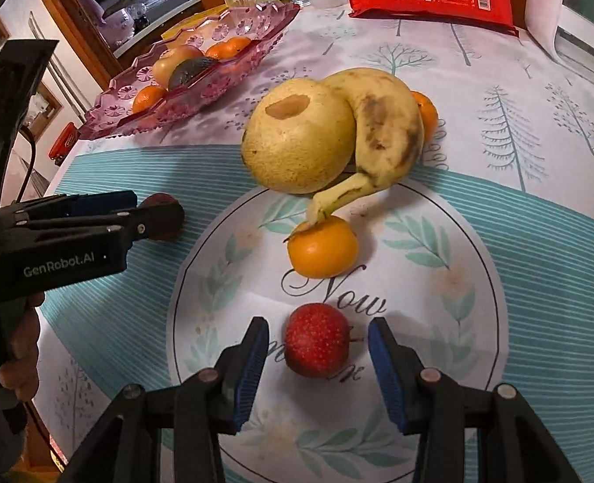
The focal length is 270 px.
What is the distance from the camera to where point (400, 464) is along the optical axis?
9.1 cm

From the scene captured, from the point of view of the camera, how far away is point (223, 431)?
61 mm

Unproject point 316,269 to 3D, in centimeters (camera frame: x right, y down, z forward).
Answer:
(0.9, 1.3, 12.6)

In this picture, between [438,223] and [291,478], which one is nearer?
[291,478]

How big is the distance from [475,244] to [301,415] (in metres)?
0.135

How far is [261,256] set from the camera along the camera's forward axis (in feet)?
0.526

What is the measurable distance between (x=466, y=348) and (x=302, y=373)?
0.085 metres

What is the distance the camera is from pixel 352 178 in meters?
0.118

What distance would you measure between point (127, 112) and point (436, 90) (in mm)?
351

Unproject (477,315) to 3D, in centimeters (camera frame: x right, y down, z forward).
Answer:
(9.5, 3.9, 11.5)

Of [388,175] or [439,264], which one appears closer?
[388,175]

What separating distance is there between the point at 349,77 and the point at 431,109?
0.187 feet

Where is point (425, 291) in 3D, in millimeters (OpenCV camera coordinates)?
(67, 26, 128)

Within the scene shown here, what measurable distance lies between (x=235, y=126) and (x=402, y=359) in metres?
0.225

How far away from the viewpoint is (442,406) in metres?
0.056

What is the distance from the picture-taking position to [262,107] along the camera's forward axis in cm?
14.3

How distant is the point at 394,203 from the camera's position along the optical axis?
155mm

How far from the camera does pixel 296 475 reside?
0.100 meters

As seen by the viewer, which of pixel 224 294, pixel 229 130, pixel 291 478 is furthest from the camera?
pixel 229 130

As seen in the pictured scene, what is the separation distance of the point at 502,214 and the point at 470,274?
0.051 metres

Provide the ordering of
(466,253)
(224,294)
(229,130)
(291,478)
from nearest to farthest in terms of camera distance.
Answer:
(291,478), (466,253), (224,294), (229,130)

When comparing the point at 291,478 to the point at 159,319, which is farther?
the point at 159,319

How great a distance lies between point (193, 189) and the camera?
0.662 feet
